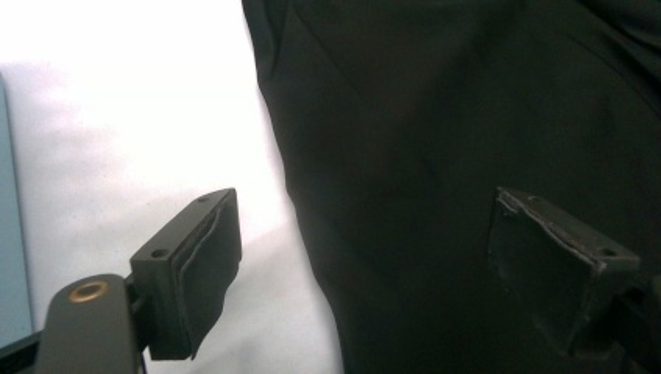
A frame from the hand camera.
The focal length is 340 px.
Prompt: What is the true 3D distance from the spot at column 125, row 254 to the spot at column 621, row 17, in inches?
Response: 11.3 in.

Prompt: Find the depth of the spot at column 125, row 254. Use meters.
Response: 0.116 m.

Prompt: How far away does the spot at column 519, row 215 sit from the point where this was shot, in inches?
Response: 3.2 in.

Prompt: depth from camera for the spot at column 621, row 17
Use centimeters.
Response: 19.9 cm.

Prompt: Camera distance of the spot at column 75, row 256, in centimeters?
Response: 11.4 cm.

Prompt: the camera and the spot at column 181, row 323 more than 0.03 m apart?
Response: Yes.

